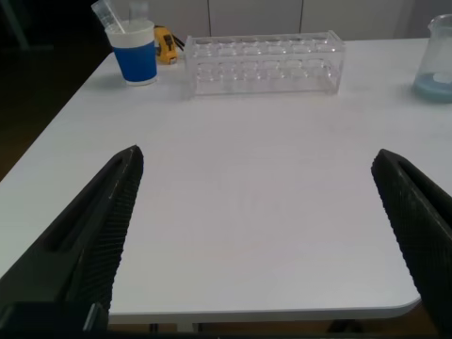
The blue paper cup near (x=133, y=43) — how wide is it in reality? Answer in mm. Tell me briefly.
Probably around 63 mm.
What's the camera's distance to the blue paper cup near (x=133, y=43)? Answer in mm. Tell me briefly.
The depth is 478 mm.
